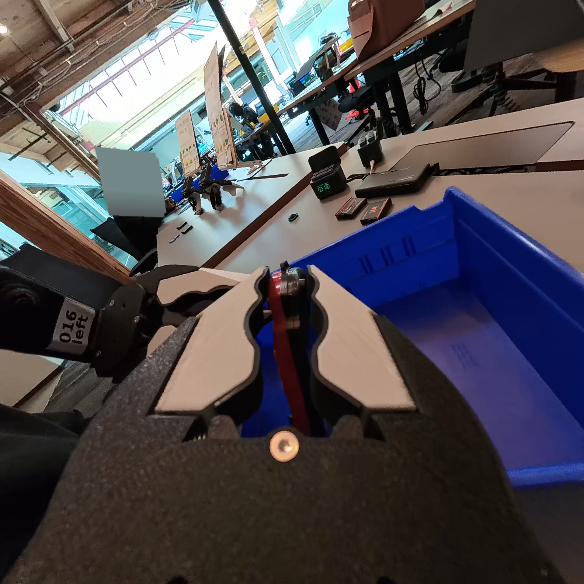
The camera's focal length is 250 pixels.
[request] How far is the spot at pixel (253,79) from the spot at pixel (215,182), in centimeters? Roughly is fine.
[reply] 71 cm
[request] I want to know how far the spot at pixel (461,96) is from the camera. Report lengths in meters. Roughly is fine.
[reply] 2.34 m
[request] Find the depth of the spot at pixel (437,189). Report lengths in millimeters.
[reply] 401 mm
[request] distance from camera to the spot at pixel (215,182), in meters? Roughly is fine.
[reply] 1.07 m
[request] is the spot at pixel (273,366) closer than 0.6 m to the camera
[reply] yes
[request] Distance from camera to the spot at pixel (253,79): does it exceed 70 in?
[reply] no
